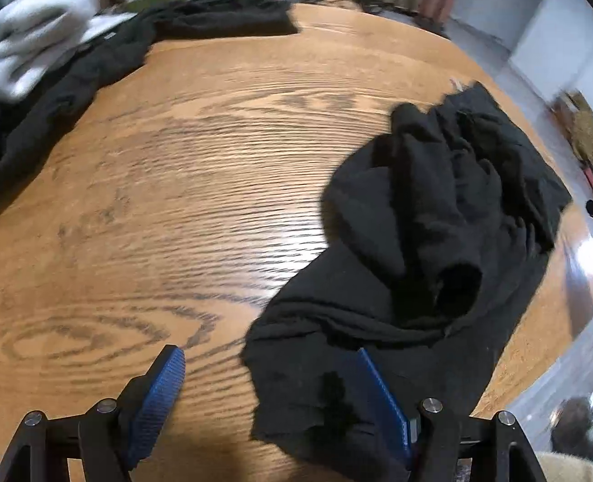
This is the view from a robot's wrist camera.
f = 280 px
| crumpled black garment position in the image | (445, 219) |
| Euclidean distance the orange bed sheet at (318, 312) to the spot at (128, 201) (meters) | no orange bed sheet in this image |
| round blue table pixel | not in frame |
| sensor-to-spot at (154, 284) distance (meters) | 0.16 |
| camera depth of the round wooden table at (183, 200) (meters) | 0.19 |
| the spot at (300, 444)/the spot at (361, 51) farther from lens | spot at (361, 51) |
